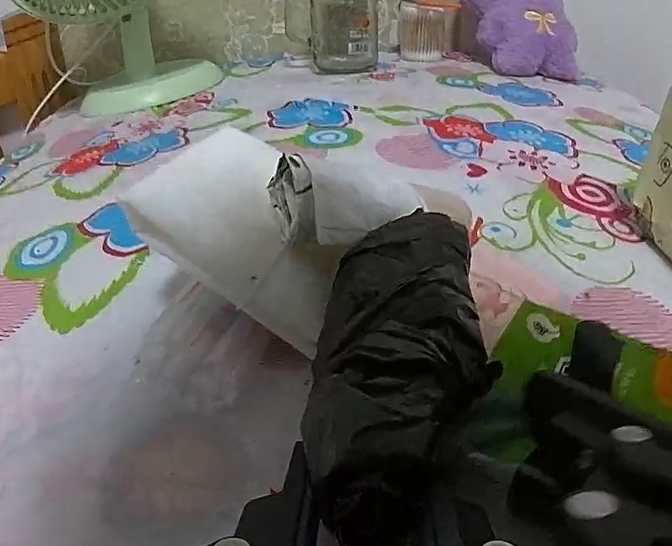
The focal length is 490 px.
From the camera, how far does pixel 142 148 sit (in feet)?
1.205

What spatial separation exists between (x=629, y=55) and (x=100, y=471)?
2.939 ft

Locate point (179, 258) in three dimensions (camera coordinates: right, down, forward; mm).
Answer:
(-51, -5, 157)

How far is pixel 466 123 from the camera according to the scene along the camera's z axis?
14.68 inches

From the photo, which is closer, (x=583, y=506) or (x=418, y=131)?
(x=583, y=506)

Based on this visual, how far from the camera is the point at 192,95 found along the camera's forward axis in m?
0.498

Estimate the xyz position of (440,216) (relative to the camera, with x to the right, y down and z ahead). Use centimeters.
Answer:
(3.3, -1.8, 15.5)

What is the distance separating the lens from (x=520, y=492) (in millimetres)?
112

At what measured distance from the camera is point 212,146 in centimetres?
17.6

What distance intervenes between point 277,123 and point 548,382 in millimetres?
327

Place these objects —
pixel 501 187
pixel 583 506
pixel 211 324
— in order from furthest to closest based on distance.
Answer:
1. pixel 501 187
2. pixel 211 324
3. pixel 583 506

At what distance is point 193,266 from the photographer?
6.18 inches

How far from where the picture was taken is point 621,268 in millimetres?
208

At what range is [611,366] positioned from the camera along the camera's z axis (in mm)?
114

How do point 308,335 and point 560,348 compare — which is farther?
point 308,335

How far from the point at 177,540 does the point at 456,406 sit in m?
0.083

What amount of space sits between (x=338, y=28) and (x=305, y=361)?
1.455ft

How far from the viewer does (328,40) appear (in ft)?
1.656

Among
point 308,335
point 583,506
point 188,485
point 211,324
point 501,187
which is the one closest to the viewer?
point 583,506

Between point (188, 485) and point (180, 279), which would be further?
point (180, 279)

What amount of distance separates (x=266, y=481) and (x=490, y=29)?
0.582 metres

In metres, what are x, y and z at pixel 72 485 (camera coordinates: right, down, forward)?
(-0.084, 0.064, 0.129)

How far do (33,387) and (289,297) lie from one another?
110 millimetres
